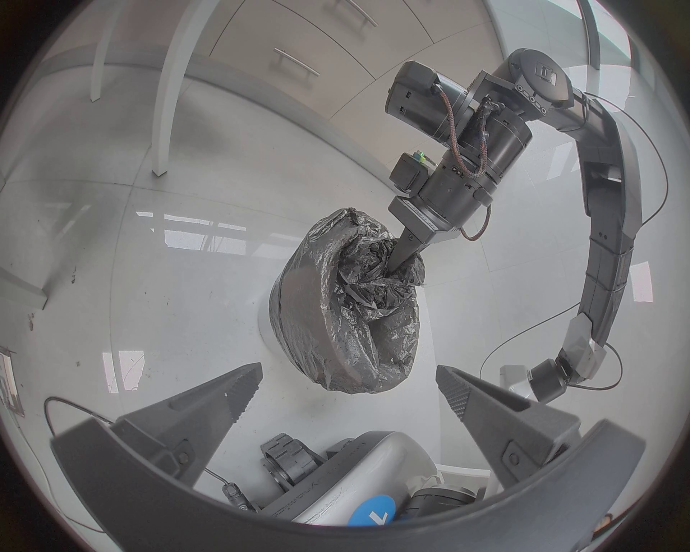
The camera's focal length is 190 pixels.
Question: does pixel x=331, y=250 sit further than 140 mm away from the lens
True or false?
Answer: True.

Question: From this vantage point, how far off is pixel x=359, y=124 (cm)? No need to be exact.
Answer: Looks like 59 cm.

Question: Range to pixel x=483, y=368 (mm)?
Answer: Its depth is about 811 mm.

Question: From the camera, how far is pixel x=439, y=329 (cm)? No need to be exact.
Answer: It's roughly 101 cm from the lens.

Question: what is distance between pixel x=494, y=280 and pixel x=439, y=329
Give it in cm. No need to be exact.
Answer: roughly 42 cm

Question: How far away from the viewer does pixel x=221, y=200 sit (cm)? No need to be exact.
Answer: It's 35 cm away.

